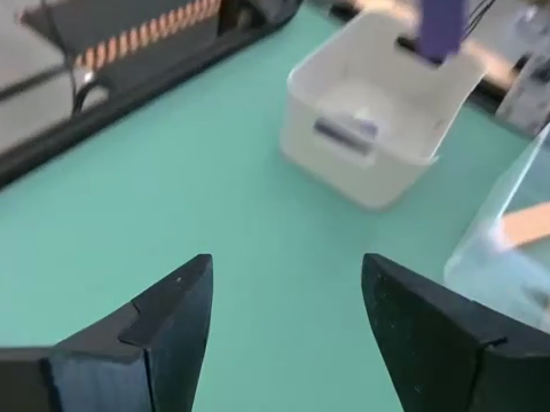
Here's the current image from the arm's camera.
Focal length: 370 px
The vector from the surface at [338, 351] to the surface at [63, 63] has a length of 1.768 m.
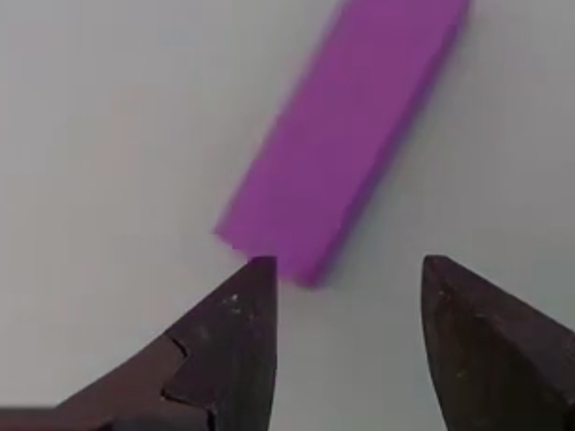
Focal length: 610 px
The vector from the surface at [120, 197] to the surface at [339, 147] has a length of 0.059 m.
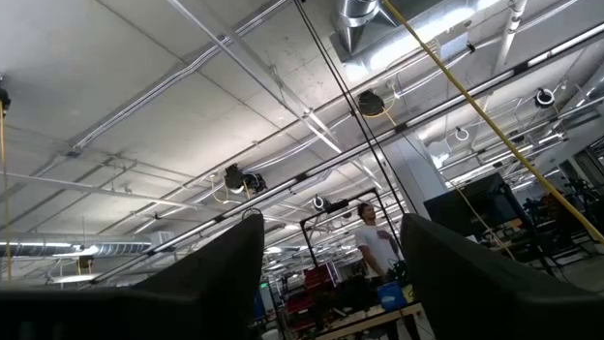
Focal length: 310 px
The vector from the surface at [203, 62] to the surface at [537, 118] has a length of 4.951 m.
